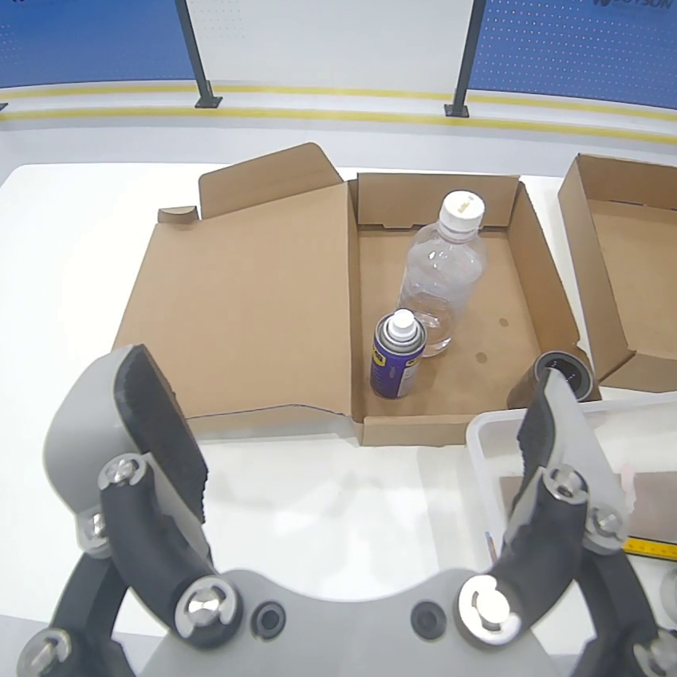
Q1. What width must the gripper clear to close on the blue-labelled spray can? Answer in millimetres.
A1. 42mm

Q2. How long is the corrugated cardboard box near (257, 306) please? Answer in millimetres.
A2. 498mm

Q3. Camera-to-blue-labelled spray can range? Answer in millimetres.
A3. 313mm

